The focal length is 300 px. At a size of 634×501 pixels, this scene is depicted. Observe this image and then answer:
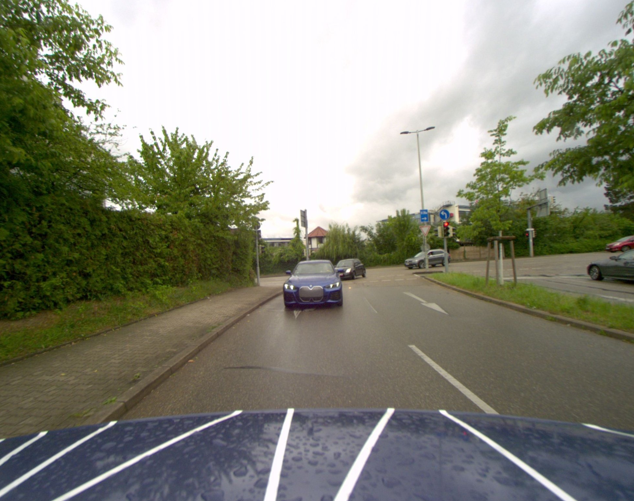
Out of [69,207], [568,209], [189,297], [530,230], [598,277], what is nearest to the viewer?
[69,207]

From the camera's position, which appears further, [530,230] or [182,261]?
[530,230]

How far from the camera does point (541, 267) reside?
843 inches

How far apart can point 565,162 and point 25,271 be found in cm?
1006

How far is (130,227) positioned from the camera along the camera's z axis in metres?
8.03

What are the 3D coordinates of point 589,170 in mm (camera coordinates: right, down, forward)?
(4630, -1358, 5596)

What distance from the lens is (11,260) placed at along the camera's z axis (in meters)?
4.71

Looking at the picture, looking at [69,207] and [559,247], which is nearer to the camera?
[69,207]

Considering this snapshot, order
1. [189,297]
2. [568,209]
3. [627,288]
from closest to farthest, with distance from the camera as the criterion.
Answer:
[189,297], [627,288], [568,209]

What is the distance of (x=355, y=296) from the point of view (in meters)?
12.1

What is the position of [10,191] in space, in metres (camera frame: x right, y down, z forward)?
(-5.81, -1.11, 5.13)

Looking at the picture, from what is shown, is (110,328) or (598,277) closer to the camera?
(110,328)

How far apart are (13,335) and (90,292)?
1969 millimetres

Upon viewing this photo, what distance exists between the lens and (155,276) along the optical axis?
904cm

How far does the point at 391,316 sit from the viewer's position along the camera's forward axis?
812 centimetres

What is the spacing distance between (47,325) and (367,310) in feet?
25.4

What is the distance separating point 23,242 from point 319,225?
170ft

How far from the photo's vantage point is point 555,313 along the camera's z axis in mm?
7145

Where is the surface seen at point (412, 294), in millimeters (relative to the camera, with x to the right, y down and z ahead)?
(3735, 1771, 12143)

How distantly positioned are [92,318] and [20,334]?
1.50m

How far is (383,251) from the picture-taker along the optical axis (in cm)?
4898

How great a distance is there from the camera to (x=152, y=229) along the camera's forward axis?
922 cm

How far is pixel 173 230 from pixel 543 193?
41.1m
